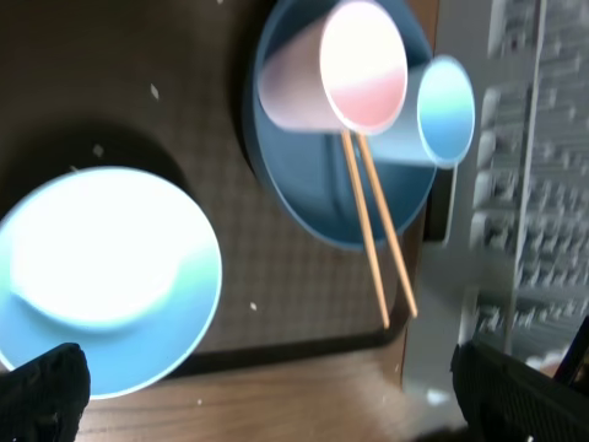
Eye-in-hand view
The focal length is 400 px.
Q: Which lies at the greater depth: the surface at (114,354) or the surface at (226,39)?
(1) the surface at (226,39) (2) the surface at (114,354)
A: (1) the surface at (226,39)
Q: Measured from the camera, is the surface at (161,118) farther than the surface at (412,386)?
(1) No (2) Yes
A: (1) No
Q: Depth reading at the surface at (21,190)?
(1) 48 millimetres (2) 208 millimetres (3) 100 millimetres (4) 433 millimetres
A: (2) 208 millimetres
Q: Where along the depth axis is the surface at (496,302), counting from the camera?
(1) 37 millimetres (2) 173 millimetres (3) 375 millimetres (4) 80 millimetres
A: (3) 375 millimetres
